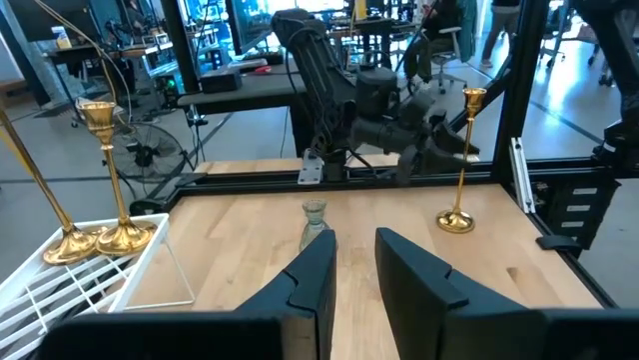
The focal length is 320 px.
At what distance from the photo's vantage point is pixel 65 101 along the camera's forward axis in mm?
4444

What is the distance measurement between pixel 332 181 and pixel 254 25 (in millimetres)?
552

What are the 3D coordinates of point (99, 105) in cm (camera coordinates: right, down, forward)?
(-21.3, -7.4, 30.6)

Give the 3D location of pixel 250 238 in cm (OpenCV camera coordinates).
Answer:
(-13.4, 10.2, 60.3)

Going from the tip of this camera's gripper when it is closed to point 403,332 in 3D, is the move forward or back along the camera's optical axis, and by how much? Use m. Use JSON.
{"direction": "back", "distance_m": 0.030}

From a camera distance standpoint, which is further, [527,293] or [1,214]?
[1,214]

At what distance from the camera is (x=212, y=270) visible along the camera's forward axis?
0.536 m

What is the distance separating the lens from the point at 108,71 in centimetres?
393.3

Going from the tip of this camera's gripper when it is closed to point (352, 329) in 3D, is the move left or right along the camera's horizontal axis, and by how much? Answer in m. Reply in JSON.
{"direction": "right", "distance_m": 0.030}

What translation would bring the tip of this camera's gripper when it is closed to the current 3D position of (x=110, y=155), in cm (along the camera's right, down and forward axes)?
(-23.1, -4.8, 22.5)

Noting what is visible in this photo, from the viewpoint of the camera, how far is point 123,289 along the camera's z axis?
0.303 meters

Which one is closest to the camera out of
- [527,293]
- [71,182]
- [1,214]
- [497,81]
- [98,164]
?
[527,293]

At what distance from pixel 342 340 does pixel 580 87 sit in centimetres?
498.1

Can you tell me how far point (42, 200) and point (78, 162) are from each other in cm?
72.2

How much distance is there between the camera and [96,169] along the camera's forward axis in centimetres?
301.8

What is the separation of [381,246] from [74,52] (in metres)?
4.875

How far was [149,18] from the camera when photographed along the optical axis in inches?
174.25

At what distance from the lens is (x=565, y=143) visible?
2.718 m

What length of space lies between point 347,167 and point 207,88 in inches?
22.45

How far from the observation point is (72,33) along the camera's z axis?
12.101 feet

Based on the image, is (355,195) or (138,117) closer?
(355,195)

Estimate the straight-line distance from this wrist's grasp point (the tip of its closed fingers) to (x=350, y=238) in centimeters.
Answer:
47.9

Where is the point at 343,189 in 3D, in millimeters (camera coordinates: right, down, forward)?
(49, 13, 727)

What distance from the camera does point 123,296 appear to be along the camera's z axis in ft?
0.979

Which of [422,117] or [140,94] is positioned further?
[140,94]

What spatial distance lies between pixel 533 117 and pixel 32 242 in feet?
14.332

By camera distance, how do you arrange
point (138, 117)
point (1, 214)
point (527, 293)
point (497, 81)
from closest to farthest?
point (527, 293), point (497, 81), point (1, 214), point (138, 117)
